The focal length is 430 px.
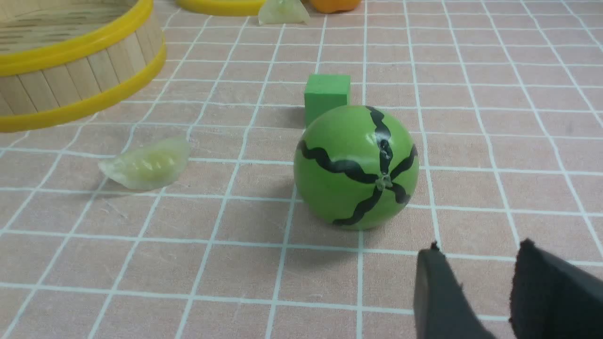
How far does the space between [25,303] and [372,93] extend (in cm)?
31.4

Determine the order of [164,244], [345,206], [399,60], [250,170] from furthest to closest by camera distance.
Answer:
[399,60] → [250,170] → [164,244] → [345,206]

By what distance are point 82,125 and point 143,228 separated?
152 mm

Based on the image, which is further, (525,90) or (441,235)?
(525,90)

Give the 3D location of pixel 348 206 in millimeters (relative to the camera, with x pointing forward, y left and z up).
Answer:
(246, -22, -17)

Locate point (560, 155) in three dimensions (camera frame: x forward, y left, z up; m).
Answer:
(0.328, -0.191, 0.017)

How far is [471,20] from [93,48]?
1.336ft

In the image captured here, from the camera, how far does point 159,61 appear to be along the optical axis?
44.9 centimetres

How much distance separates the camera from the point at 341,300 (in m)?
0.247

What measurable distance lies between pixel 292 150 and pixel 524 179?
17.5 centimetres

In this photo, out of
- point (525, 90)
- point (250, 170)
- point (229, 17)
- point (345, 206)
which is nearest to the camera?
point (345, 206)

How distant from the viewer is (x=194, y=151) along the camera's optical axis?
1.154 feet

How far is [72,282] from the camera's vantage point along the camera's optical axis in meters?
0.265

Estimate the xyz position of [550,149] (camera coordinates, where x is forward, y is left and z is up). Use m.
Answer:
(0.333, -0.187, 0.021)

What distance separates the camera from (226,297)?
0.251 metres

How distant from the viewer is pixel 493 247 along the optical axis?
0.270 metres

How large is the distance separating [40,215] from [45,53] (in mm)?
138

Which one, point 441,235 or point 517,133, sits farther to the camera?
point 517,133

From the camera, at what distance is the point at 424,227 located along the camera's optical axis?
0.931ft

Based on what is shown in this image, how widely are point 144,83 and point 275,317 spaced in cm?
29.5

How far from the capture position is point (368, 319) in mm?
238

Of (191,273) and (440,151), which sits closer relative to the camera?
(191,273)

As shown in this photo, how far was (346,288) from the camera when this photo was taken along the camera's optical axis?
253 millimetres
